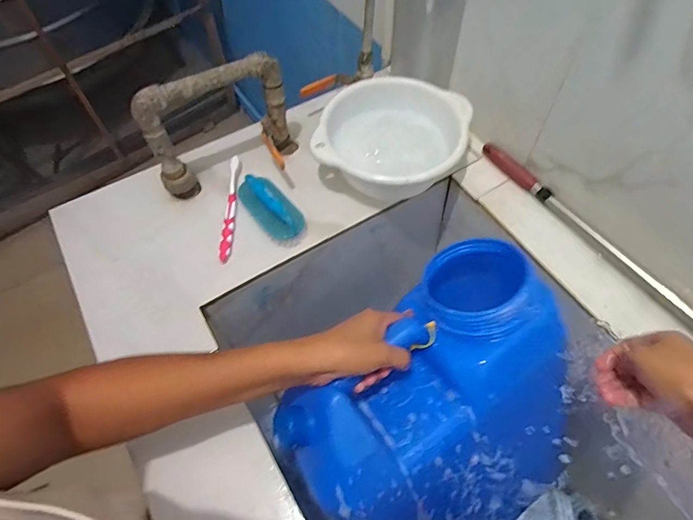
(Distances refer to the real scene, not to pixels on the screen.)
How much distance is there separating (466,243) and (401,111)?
0.265 meters

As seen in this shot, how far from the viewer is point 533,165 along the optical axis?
0.611m

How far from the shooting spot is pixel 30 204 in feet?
5.556

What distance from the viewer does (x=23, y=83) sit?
1.383 metres

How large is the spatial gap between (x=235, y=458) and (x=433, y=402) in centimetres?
21.9

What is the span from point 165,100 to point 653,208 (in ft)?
1.883

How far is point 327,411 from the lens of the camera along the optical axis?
0.416 meters

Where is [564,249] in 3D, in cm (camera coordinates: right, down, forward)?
(28.8, -1.3, 57.1)

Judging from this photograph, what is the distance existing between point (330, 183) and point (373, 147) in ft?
0.274

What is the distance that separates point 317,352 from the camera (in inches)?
15.02

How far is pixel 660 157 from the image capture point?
1.499ft

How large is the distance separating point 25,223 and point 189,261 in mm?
1424

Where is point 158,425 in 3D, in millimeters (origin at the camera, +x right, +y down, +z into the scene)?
(-164, 144, 376)

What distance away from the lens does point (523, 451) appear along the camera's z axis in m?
0.493

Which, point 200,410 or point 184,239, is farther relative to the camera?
point 184,239

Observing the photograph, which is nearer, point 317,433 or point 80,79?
point 317,433

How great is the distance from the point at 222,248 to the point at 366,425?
0.310 meters

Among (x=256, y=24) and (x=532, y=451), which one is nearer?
(x=532, y=451)

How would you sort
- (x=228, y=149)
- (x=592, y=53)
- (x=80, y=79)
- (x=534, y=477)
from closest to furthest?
1. (x=592, y=53)
2. (x=534, y=477)
3. (x=228, y=149)
4. (x=80, y=79)

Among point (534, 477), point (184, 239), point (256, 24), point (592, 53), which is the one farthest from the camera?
point (256, 24)

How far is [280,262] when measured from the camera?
58.4cm

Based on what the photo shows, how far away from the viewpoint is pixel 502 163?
647 mm

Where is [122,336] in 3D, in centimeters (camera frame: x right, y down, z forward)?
(-27.4, 9.4, 53.0)
